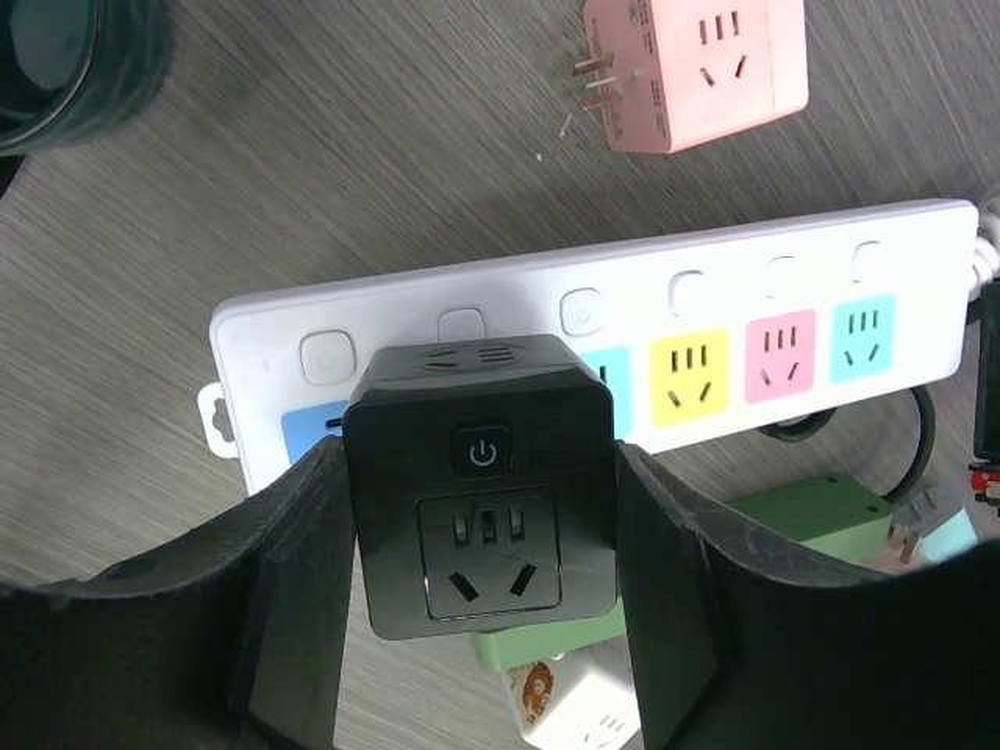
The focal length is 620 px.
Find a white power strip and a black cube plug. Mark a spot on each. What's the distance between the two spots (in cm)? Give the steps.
White power strip: at (733, 282), depth ≈ 21.4 cm
Black cube plug: at (480, 483), depth ≈ 13.1 cm
Difference across the image ≈ 10.3 cm
Depth difference = 21.4 - 13.1 = 8.3 cm
Total distance = √(difference across the image² + depth difference²) = √(10.3² + 8.3²) = 13.2 cm
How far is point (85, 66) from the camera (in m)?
0.15
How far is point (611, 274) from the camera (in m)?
0.20
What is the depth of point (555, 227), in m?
0.28
